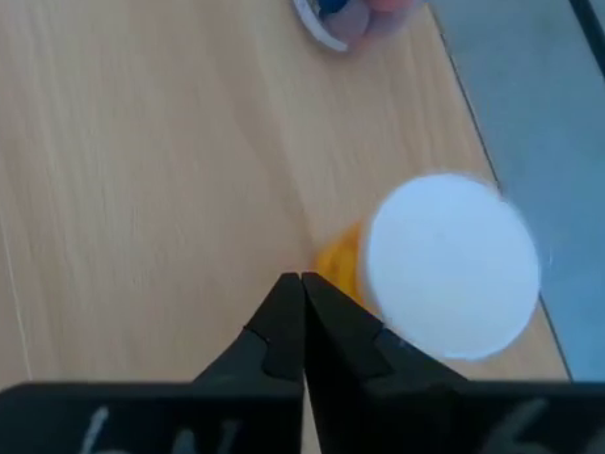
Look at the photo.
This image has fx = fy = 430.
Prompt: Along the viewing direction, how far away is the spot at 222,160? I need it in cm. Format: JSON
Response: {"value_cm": 15.9}

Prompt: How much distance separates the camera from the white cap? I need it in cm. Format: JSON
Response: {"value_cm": 11.8}

